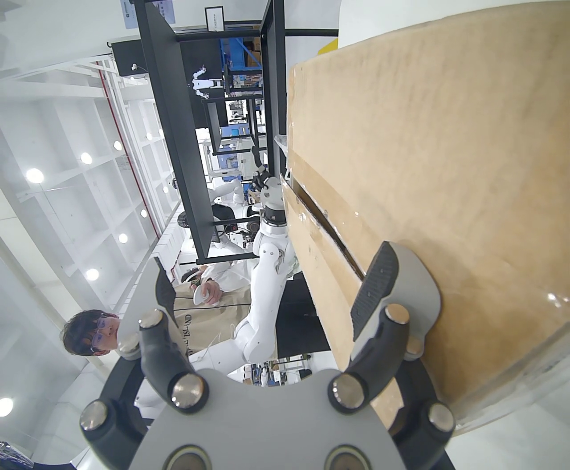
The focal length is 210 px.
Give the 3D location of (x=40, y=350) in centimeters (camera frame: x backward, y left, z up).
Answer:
(-233.7, 273.9, -131.7)

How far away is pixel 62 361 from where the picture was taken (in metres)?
2.579

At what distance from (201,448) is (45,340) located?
3.822 metres

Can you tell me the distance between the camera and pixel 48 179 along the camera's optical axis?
9.553 feet

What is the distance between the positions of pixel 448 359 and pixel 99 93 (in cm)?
585.7

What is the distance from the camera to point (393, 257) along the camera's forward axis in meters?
0.088

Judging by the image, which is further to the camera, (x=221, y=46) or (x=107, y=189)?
(x=107, y=189)

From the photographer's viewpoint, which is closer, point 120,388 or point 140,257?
point 120,388

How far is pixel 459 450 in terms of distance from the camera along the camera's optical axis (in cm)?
24.3

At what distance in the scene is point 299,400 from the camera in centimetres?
5.5

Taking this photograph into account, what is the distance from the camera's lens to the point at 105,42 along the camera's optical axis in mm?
2673

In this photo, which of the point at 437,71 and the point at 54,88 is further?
the point at 54,88

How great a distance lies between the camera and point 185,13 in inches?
112.26

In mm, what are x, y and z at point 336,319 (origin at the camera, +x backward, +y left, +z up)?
(-191, -54, -74)

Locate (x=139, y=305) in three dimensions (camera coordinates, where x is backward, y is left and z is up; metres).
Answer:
(-0.088, 0.056, -0.028)

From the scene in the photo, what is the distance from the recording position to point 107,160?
4065mm

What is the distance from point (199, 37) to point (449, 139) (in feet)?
3.519

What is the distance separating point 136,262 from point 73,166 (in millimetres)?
2133

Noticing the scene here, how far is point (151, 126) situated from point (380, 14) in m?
5.968

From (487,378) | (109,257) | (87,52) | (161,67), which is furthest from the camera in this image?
(109,257)

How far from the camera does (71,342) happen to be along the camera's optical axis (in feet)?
2.713

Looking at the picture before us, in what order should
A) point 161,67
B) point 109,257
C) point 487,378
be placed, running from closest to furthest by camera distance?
1. point 487,378
2. point 161,67
3. point 109,257

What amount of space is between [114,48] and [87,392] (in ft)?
14.919
